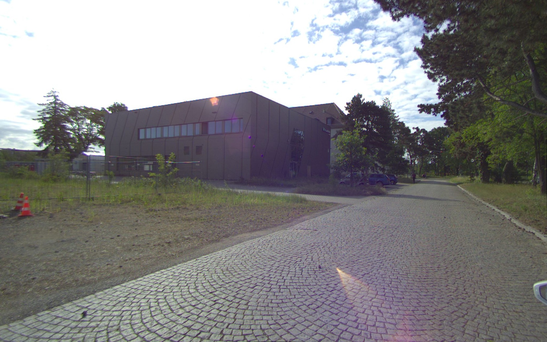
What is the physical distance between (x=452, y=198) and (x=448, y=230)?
1064 centimetres

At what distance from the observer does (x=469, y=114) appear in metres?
16.5

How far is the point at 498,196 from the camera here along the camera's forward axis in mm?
15612

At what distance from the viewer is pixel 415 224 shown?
800 centimetres

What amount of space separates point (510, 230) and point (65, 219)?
1183 centimetres

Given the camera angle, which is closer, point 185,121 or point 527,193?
point 527,193

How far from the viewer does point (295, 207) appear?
1143 centimetres

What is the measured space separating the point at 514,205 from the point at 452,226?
6287mm

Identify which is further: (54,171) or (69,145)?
(69,145)

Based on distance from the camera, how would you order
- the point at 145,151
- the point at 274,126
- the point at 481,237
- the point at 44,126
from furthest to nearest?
1. the point at 44,126
2. the point at 145,151
3. the point at 274,126
4. the point at 481,237

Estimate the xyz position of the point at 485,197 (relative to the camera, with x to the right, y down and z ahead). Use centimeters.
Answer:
(1206, 135, 1612)

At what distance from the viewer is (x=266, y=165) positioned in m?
35.2

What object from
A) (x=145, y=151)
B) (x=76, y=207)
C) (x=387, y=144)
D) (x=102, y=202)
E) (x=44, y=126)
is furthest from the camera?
(x=44, y=126)

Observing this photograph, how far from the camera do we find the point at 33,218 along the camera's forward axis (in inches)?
291

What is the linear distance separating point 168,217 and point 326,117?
6565 centimetres

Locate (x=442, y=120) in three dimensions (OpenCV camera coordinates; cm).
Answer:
(2013, -604, 3387)

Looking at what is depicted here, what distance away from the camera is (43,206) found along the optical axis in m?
8.82

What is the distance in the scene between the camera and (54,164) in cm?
3148

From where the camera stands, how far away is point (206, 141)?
35.6 meters

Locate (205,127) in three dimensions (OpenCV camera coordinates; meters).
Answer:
(-10.13, -6.27, 40.47)

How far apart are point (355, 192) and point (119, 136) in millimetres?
40252

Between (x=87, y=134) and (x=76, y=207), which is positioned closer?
(x=76, y=207)

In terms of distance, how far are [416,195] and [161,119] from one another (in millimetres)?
34510
